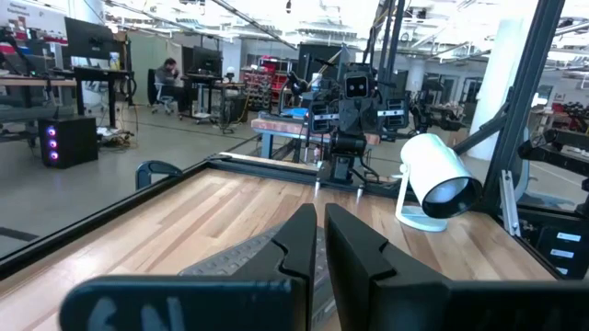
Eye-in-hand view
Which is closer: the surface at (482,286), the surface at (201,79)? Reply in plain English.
The nearer one is the surface at (482,286).
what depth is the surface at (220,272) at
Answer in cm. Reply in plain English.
31.1 cm.
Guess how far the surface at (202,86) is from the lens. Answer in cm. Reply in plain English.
The surface at (202,86) sits about 506.5 cm away.
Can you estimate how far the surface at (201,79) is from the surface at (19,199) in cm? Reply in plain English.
It comes to 323.2 cm.
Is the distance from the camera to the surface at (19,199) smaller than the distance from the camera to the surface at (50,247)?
no
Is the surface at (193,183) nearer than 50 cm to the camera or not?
no
